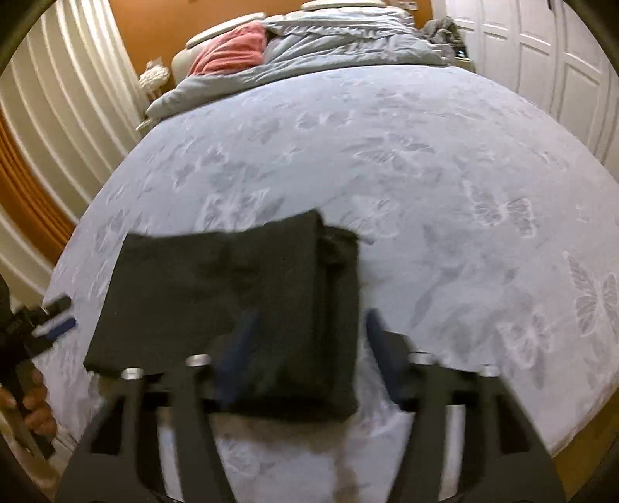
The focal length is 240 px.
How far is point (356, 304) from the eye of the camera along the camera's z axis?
188 mm

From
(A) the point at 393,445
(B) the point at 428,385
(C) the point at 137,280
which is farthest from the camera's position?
(C) the point at 137,280

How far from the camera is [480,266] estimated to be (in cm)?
18.7

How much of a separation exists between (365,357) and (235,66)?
47.97 inches

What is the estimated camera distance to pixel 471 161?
0.28m

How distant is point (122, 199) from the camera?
0.46 meters

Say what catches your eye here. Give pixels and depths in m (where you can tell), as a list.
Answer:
- pink blanket [232, 54]: 0.824 m
- black pants [232, 302]: 0.207 m
- rumpled grey duvet [347, 43]

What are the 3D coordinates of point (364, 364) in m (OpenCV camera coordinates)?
(0.043, 0.085, 0.164)

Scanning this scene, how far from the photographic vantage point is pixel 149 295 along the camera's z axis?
238mm

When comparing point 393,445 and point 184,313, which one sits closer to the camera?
point 393,445

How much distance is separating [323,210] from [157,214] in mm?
296

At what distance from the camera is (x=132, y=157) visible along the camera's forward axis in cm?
70.3

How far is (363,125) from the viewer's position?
0.39 meters

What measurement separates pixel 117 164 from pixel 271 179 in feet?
5.71

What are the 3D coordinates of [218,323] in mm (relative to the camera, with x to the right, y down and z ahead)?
(-81, 64, 199)

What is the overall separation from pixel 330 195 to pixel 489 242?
0.19m

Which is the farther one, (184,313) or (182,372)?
(184,313)

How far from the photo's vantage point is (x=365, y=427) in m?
0.13
